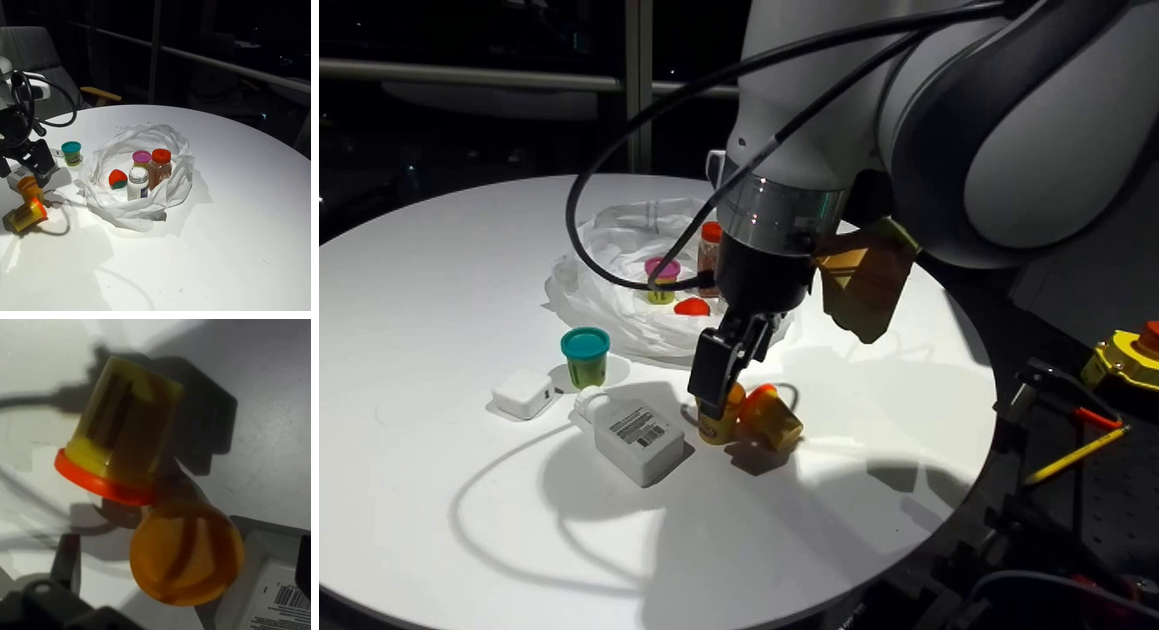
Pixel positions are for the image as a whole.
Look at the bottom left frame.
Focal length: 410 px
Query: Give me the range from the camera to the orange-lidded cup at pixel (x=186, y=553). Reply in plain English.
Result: Close to 188 mm.
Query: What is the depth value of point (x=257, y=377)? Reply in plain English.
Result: 215 mm from the camera.
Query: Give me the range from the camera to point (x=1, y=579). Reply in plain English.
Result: 248 mm, roughly.
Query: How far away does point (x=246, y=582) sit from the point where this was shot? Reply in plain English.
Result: I'd say 224 mm.
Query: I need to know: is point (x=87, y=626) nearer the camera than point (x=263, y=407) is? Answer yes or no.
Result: yes
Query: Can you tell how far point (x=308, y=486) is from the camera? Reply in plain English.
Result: Depth: 239 mm.
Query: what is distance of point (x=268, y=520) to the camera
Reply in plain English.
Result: Close to 245 mm.
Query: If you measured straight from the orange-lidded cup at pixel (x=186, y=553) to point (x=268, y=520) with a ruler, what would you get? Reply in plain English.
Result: 77 mm
